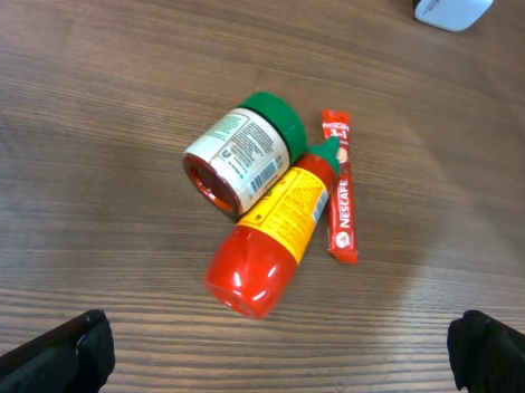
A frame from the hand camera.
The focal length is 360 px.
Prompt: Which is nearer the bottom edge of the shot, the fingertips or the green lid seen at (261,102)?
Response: The fingertips.

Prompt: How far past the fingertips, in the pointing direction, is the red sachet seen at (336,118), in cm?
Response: 29.7 centimetres.

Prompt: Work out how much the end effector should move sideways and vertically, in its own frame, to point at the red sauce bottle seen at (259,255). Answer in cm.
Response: 1.9 centimetres left, then 7.5 centimetres down.

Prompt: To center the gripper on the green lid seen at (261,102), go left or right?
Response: Left.

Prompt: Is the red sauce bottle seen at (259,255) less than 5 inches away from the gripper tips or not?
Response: No.

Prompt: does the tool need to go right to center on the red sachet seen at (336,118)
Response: Yes.

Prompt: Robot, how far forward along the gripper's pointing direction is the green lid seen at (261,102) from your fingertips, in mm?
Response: 217 millimetres.

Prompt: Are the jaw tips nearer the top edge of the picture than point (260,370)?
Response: Yes.

